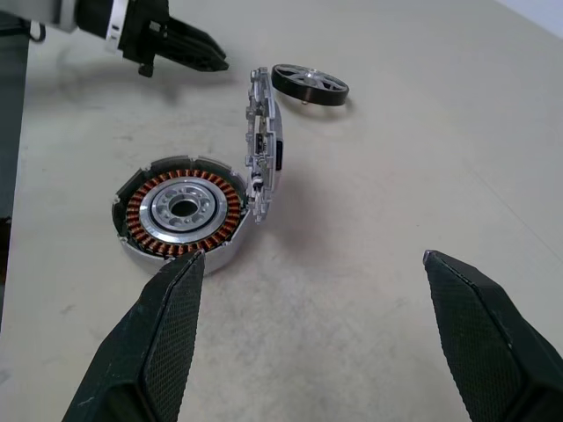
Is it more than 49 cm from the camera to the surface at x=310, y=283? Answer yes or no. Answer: no
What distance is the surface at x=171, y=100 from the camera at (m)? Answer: around 0.344 m
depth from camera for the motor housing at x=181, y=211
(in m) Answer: around 0.231 m
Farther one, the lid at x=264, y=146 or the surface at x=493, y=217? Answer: the surface at x=493, y=217
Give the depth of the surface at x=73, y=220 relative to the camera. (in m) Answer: around 0.238 m
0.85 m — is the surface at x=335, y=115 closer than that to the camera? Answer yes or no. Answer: yes
